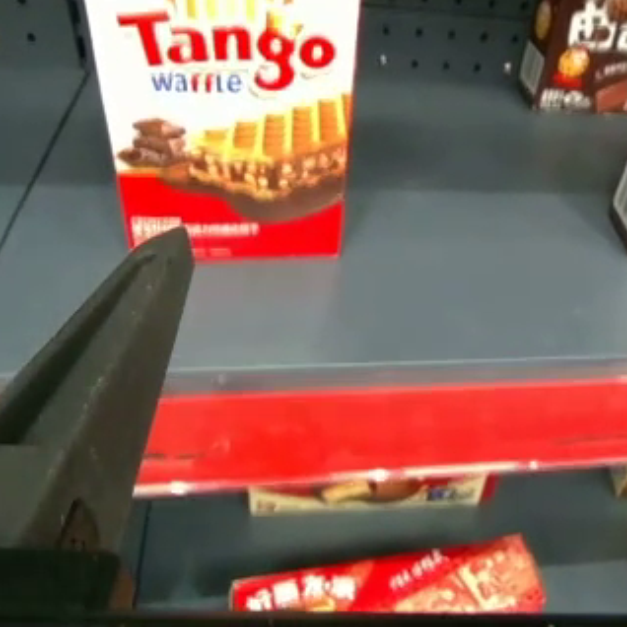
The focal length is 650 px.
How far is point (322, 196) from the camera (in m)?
0.30
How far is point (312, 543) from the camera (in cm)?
64.7
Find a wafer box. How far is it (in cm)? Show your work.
Position in the image: (221, 85)
Endpoints: (99, 88), (353, 88)
Span in the image = 353 - 99 = 254 px
Real span: about 9.7 cm
Depth = focal length * real span / span in the image = 650 * 9.7 / 254 = 24.8 cm
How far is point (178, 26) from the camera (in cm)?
23.2
